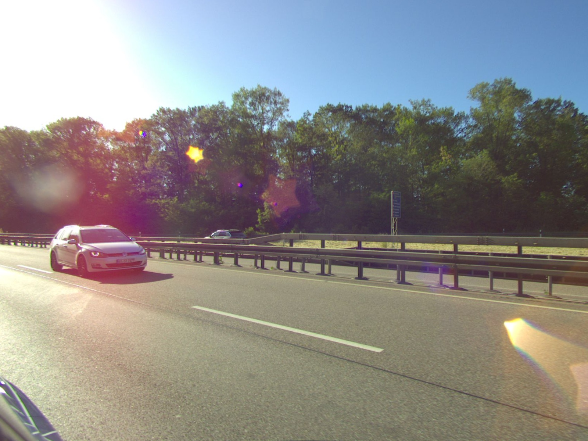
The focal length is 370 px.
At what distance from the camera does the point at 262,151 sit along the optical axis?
229ft

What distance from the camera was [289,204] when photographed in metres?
56.6

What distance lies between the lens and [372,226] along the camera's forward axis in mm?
52130

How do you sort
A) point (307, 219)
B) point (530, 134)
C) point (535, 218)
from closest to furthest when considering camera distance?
point (535, 218)
point (307, 219)
point (530, 134)

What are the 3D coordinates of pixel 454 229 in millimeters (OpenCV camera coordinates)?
(21532, 1156, 48192)

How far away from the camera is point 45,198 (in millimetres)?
79116

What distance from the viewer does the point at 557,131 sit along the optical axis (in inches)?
2214

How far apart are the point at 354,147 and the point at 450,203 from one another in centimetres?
3295

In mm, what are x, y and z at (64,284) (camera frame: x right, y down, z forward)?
(-5996, 1636, 9900)

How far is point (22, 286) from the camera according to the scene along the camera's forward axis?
9720mm

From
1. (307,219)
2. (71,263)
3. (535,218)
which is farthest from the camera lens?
(307,219)

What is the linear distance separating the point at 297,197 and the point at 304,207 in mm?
1722

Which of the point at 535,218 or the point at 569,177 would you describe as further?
the point at 569,177

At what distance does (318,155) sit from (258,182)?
13.1 meters

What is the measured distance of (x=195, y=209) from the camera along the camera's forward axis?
65218 mm

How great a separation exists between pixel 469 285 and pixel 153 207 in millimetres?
62086

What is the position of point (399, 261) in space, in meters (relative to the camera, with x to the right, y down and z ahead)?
(2.57, 0.96, 8.82)

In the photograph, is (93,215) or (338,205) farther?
(93,215)

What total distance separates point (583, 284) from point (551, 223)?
147ft

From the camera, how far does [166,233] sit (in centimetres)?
6468

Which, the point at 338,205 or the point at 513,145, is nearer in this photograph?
the point at 338,205

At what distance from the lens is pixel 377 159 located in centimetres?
5999

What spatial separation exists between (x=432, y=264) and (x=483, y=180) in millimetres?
51034
